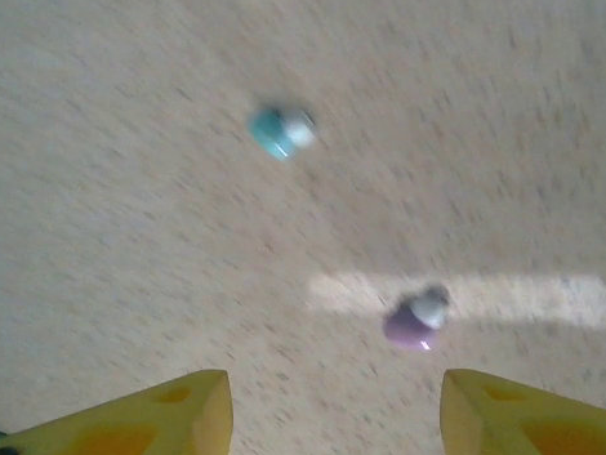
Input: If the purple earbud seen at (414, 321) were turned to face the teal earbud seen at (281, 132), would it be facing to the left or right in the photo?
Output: Left
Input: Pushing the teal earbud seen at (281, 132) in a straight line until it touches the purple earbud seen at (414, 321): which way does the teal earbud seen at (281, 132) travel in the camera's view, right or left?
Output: Right
